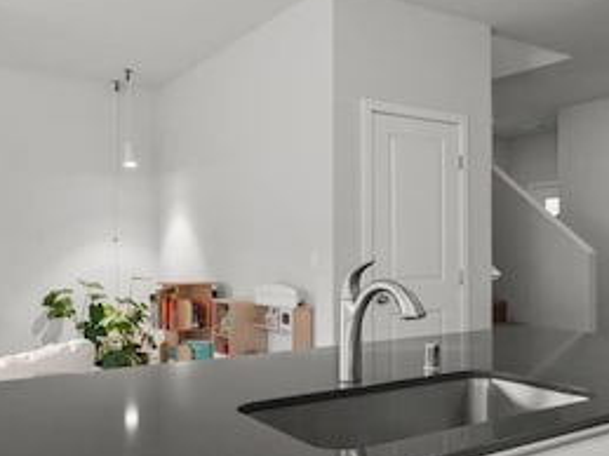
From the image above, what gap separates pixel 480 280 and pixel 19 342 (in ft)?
13.7

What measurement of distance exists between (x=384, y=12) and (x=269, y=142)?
46.4 inches

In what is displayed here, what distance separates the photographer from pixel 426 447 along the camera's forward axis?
3.32 ft

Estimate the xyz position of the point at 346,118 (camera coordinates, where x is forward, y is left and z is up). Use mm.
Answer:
(3971, -274, 635)

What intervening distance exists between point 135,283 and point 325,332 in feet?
10.4

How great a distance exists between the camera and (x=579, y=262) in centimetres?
593

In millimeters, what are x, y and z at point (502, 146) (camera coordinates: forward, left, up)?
(9157, -2794, 1128)

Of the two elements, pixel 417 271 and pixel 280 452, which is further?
pixel 417 271

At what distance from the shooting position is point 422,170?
4.23 m

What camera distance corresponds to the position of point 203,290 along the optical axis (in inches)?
214

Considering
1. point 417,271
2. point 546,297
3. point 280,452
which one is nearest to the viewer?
point 280,452

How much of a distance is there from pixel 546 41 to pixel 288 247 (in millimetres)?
2501

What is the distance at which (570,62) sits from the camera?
5518 mm

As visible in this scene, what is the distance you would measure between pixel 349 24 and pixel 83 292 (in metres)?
3.90

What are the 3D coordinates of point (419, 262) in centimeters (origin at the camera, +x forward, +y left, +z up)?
(418, -74, -22)

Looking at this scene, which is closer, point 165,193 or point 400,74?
point 400,74

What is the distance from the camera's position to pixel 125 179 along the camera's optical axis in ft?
22.7

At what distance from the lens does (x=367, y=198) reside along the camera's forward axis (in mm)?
4029

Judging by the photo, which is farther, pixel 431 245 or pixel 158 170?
pixel 158 170

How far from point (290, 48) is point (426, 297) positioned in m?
1.84

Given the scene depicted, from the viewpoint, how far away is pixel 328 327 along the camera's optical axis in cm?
409

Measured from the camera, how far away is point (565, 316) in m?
6.02

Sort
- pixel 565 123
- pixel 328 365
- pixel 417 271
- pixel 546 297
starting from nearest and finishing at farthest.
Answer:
pixel 328 365 < pixel 417 271 < pixel 546 297 < pixel 565 123
